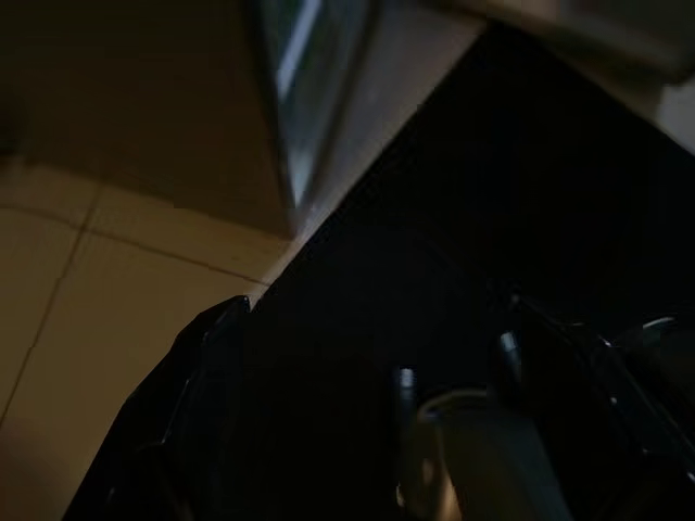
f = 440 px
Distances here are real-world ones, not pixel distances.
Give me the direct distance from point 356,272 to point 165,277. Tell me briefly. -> roughly 30.7 centimetres
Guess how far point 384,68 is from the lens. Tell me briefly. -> I'd say 84.8 centimetres.
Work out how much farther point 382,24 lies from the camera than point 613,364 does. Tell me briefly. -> Just about 77.0 centimetres.
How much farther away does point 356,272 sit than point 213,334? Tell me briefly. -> Around 60.6 centimetres, I think.
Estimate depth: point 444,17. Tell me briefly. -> 88.5 centimetres.
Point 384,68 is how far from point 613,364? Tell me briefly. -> Just about 86.2 centimetres.
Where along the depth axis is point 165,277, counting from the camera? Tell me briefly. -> 70.8 centimetres.
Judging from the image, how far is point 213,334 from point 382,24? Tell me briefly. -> Roughly 89.8 centimetres.
